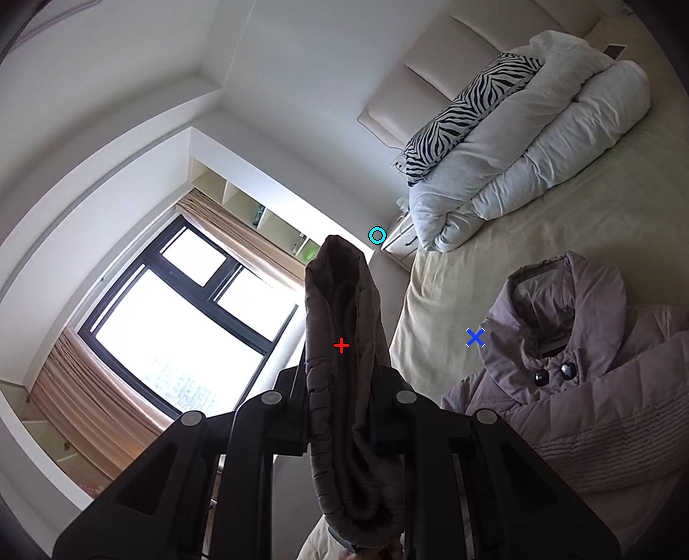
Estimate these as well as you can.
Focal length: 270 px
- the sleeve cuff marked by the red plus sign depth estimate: 10 cm.
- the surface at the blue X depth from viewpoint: 58 cm.
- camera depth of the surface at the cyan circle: 224 cm.
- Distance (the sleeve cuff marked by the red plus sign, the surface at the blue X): 60 cm.
